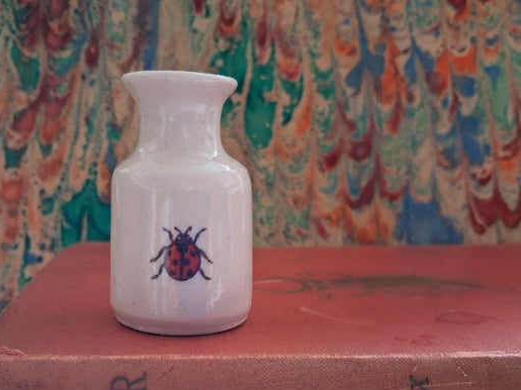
The image puts the ceramic vase seen at (181, 212) at a depth of 248 millimetres.
Seen from the camera, the spot at pixel (156, 255) lies at a depth of 250 millimetres.
Measured from the camera, the spot at pixel (85, 388) is 231 millimetres away.
The camera sees the spot at pixel (146, 368) at a depth of 233 millimetres.
The range from the camera to the spot at pixel (405, 365) is 237 millimetres.
Taking depth into account, the spot at pixel (405, 365) and the ceramic vase seen at (181, 212) are 64 millimetres apart.
distance from the spot at pixel (146, 368) to the spot at pixel (85, 388) is roughly 14 millimetres
